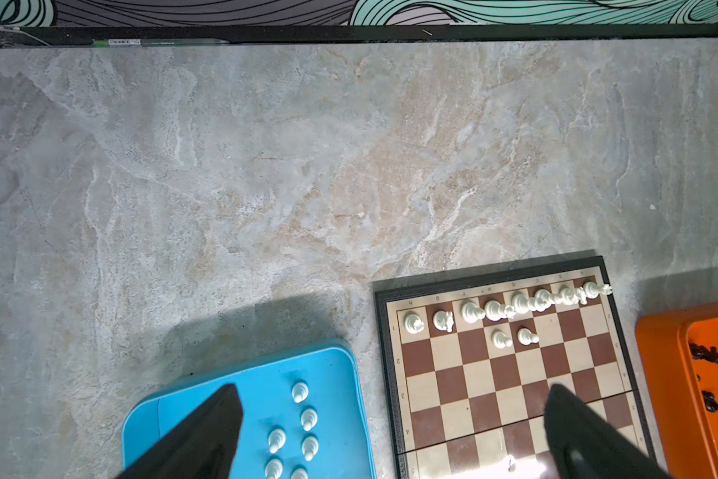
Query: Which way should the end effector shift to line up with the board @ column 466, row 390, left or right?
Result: right
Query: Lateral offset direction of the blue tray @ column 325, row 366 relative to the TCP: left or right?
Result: The answer is left.
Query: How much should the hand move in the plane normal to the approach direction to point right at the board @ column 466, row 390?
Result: The in-plane displacement from the gripper axis to the board @ column 466, row 390 amounts to 8.0 centimetres right and 21.3 centimetres down.
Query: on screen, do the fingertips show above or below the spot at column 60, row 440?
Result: In the shot, the fingertips are above the spot at column 60, row 440.
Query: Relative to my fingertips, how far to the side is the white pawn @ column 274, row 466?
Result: 10.7 centimetres left, roughly.
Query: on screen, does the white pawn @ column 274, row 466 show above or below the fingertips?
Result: The white pawn @ column 274, row 466 appears below the fingertips in the image.
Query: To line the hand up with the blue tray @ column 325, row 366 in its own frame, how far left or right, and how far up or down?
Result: Move the gripper 6.6 centimetres left and 18.6 centimetres down.
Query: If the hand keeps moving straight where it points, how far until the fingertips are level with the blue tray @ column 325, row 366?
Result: Approximately 16.7 centimetres.
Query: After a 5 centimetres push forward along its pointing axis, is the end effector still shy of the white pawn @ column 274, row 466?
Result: yes
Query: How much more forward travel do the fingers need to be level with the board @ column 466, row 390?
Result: 15.9 centimetres forward.
